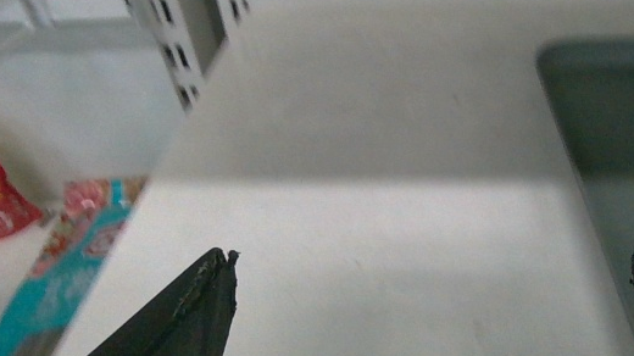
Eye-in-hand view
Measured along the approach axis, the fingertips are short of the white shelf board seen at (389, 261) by 9.7 cm.
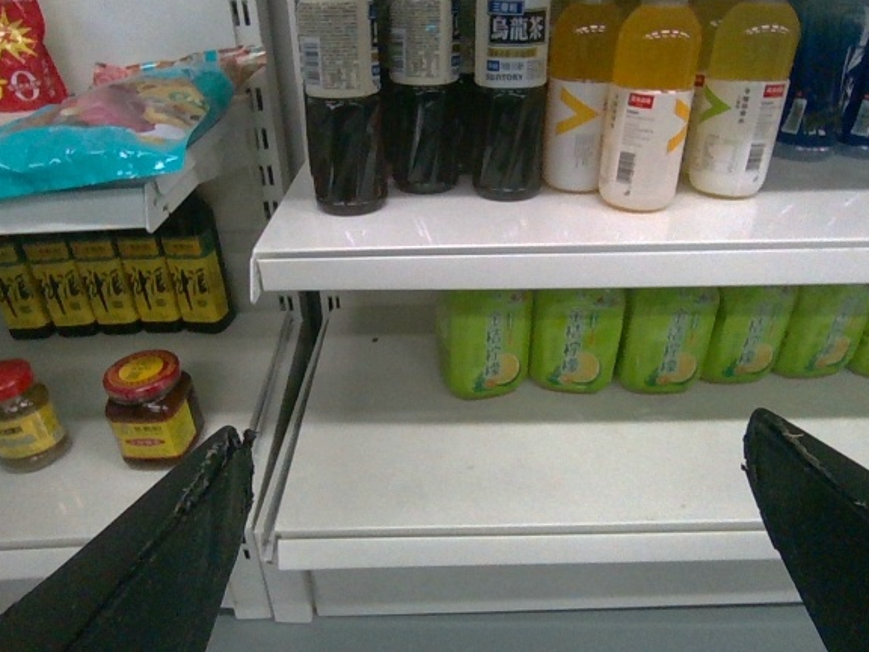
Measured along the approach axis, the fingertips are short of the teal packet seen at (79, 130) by 35.9 cm.
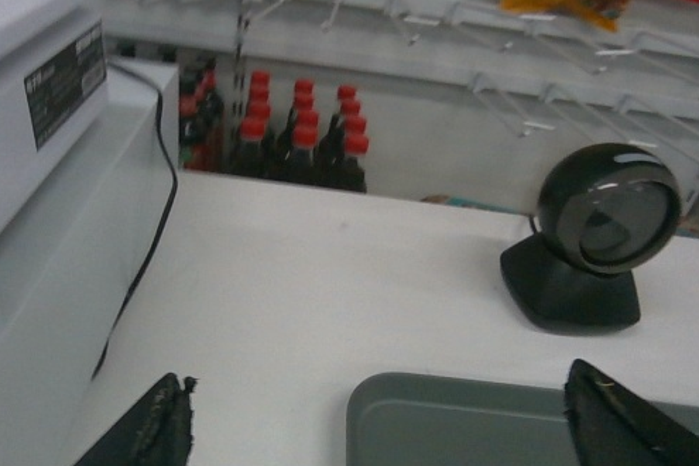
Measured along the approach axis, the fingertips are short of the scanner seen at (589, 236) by 28.3 cm.
